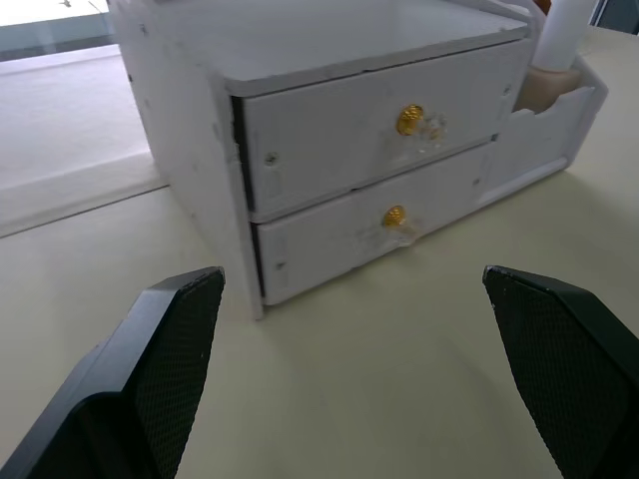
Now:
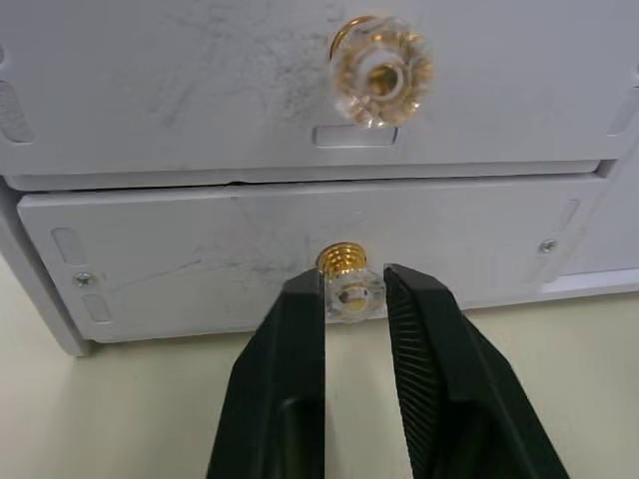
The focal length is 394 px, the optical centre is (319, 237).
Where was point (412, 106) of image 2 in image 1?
[432, 136]
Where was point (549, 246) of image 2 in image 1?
[477, 181]
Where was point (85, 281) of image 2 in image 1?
[281, 265]
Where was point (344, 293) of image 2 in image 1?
[407, 229]
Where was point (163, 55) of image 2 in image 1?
[337, 141]
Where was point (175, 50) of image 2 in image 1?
[341, 137]
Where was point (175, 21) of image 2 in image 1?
[343, 126]
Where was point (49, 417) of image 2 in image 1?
[266, 352]
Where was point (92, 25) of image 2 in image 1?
[314, 136]
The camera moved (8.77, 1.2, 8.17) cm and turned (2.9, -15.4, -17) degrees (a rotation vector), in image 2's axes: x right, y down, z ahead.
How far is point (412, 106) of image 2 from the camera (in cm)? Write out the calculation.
Match in image 1: (432, 136)
Lens distortion: small
With the camera's turn undone = (432, 136) rotated by (-2.9, 15.4, 17) degrees = (582, 204)
Disparity in x = 582 - 412 = 170 px
Pixels from centre = 582 - 319 = 263 px
Depth = (focal length * move right - pixels from centre * move ahead) / disparity = (394 * 8.77 - 263 * 8.17) / 170 = (3455.38 - 2148.71) / 170 = 1306.67 / 170 = 7.7 cm
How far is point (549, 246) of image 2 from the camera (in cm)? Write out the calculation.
Match in image 1: (477, 181)
Lens distortion: small
With the camera's turn undone = (477, 181) rotated by (-2.9, 15.4, 17) degrees = (625, 267)
Disparity in x = 625 - 549 = 76 px
Pixels from centre = 625 - 319 = 306 px
Depth = (focal length * move right - pixels from centre * move ahead) / disparity = (394 * 8.77 - 306 * 8.17) / 76 = (3455.38 - 2500.02) / 76 = 955.36 / 76 = 12.6 cm
